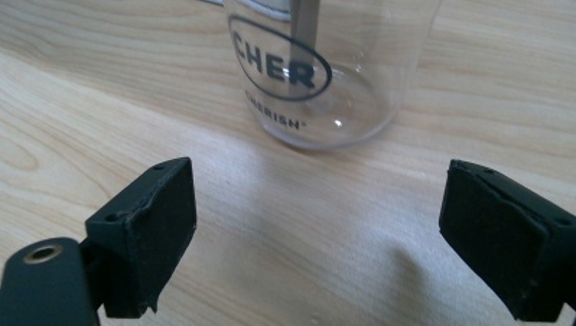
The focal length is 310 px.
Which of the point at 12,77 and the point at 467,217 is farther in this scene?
the point at 12,77

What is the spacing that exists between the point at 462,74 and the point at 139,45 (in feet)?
0.599

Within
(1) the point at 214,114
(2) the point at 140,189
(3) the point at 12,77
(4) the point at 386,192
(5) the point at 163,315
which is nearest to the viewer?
(2) the point at 140,189

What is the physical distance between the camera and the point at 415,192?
0.419 ft

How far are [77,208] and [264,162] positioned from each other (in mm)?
80

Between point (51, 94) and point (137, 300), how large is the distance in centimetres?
15.3

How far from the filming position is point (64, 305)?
4.8cm

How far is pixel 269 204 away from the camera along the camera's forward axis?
12.7cm

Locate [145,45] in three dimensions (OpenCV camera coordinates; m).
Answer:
(-0.084, -0.069, 0.185)

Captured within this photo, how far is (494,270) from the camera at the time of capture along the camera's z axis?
0.073 metres

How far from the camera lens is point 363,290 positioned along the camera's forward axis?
108 millimetres

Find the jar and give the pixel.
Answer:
(326, 78)

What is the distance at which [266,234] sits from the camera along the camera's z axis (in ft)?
0.396

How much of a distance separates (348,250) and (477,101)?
10.2 centimetres

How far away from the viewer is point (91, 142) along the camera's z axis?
148mm

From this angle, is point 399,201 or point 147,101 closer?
point 399,201

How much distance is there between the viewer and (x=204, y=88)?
16.4 centimetres

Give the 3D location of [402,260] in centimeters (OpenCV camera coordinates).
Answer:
(4.2, 3.6, 11.3)
